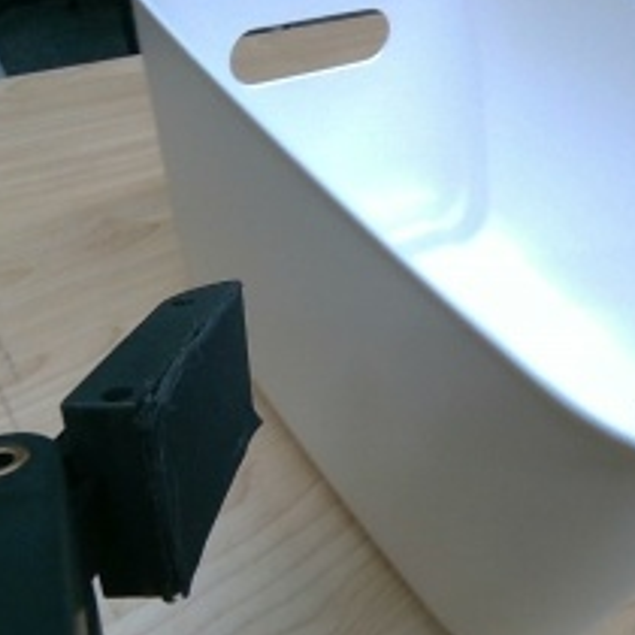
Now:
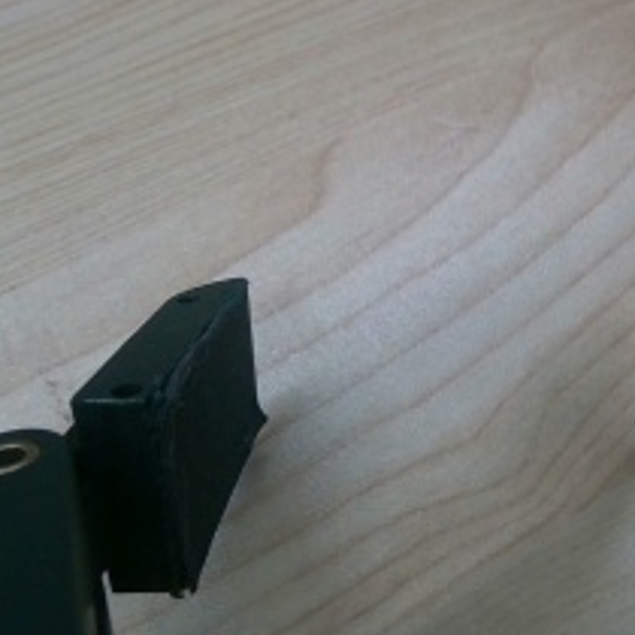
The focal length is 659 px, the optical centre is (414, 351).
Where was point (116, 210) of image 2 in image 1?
hidden
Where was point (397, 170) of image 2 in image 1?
[284, 476]
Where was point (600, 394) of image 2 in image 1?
[375, 594]
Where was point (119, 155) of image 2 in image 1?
hidden
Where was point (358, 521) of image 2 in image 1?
out of view
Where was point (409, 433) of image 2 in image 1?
[281, 616]
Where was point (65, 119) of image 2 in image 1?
hidden
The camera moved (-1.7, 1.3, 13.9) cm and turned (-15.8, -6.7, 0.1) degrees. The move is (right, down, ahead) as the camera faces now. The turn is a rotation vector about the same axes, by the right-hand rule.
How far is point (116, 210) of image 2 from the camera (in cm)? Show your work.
Match in image 1: hidden, so can't triangulate
Depth by eye ≈ 12.6 cm
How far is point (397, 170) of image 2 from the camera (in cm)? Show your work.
Match in image 1: (284, 476)
Lens distortion: small
Corrected for the turn = (284, 476) rotated by (15.8, 6.7, -0.1) degrees = (364, 292)
Parallax in y = 292 − 170 = 122 px
Pixels from centre = 292 − 351 = -59 px
Depth = (focal length × move down − pixels from centre × move ahead) / parallax = (659 × 1.3 − (-59) × 13.9) / 122 = (856.7 − (-820.1)) / 122 = 1676.8 / 122 = 13.7 cm
